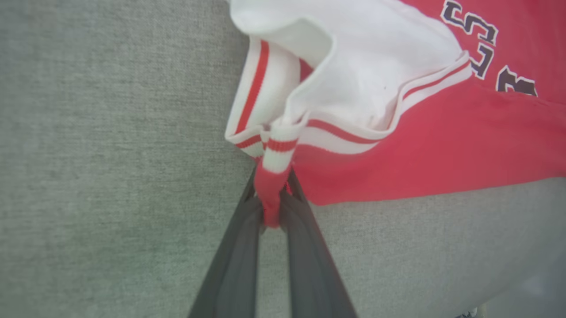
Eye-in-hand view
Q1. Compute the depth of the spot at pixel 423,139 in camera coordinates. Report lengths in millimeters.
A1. Looks like 148 mm.

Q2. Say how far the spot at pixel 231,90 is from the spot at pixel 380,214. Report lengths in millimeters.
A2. Estimated: 124 mm.

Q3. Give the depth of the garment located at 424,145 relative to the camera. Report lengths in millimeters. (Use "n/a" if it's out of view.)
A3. Close to 150 mm.

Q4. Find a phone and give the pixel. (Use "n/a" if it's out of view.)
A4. n/a

